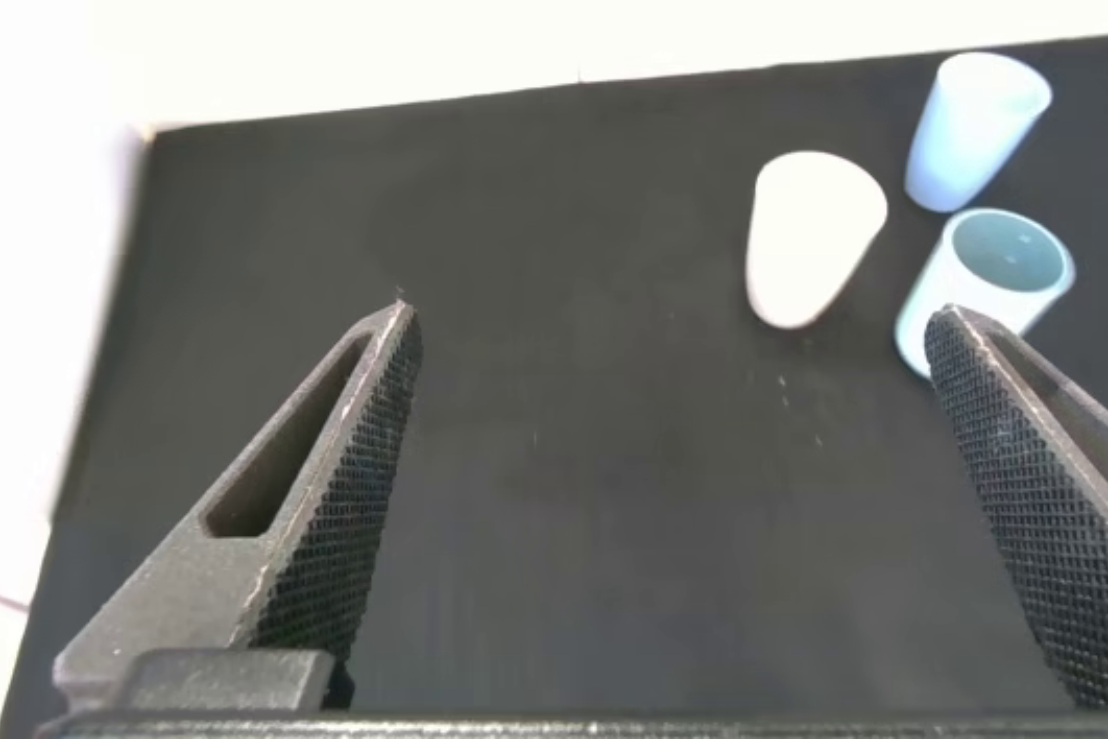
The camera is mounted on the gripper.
> Can I get the width of the beige cup?
A gripper closing on the beige cup needs an opening of about 74mm.
> Roughly how long would you say the beige cup is?
The longest measurement of the beige cup is around 112mm.
> Tell me how far into the scene the beige cup sits, measured from the camera.
The camera is separated from the beige cup by 406mm.
